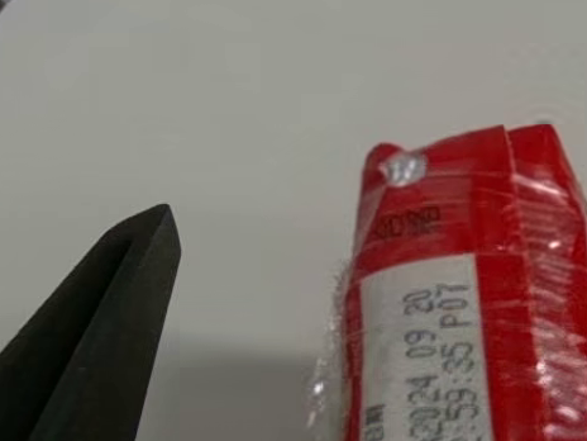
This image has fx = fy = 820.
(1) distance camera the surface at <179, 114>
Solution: 24.7 cm
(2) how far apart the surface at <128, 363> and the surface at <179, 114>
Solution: 15.0 cm
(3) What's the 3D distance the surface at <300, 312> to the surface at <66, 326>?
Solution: 10.4 cm
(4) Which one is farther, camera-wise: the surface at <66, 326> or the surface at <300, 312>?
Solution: The surface at <300, 312>
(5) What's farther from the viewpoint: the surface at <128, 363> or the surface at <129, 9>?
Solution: The surface at <129, 9>
